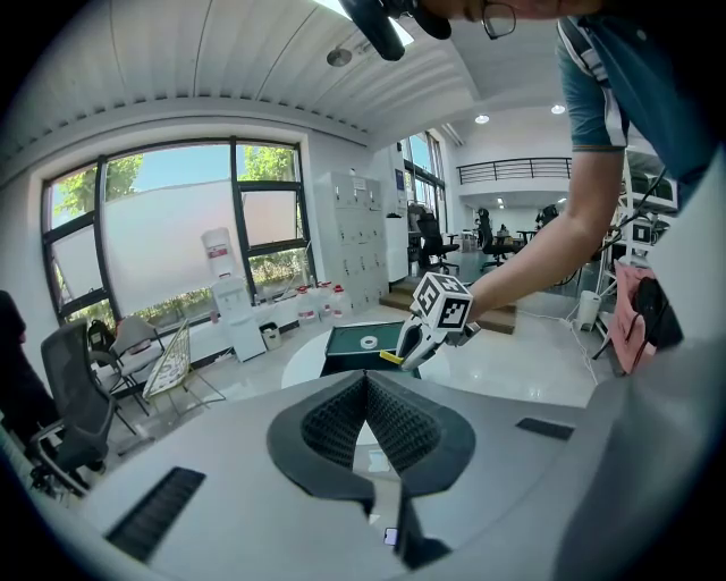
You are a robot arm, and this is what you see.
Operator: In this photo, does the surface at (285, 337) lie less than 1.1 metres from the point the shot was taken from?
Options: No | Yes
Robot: No
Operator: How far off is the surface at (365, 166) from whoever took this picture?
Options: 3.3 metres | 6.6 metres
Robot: 3.3 metres
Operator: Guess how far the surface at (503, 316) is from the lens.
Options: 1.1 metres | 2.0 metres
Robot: 2.0 metres
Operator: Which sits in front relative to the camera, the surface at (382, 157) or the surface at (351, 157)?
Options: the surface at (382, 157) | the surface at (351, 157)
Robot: the surface at (351, 157)
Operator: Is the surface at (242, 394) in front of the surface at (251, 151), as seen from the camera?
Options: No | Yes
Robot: Yes
